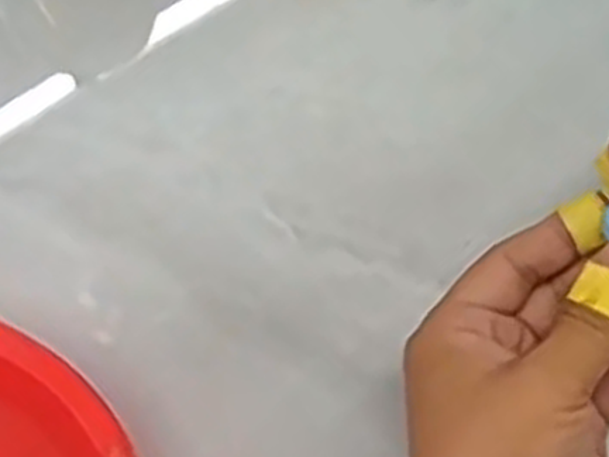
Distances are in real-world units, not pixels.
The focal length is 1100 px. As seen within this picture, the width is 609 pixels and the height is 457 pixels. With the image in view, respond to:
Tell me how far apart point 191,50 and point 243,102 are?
0.035 m

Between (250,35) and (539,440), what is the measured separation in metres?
0.243

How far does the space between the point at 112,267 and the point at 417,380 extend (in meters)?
0.146

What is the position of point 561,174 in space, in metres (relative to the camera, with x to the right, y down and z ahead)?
(0.108, -0.022, 0.451)

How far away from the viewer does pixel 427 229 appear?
45.5 cm

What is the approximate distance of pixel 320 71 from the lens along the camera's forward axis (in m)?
0.493

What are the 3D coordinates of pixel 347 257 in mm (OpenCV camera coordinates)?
(18, 12, 455)

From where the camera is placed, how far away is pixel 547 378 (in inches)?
13.64

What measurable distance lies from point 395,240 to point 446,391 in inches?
3.92

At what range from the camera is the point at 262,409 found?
42.9cm

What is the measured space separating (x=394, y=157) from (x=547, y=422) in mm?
165

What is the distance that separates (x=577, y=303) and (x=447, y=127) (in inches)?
5.11

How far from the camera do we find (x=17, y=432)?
17.00 inches

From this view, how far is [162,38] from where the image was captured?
1.637ft

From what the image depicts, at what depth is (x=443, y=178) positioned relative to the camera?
46.3 centimetres

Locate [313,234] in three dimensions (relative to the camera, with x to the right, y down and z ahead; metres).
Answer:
(0.005, 0.002, 0.461)

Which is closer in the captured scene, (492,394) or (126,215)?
(492,394)

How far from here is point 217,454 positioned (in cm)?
42.6

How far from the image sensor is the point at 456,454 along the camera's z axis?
0.352 meters
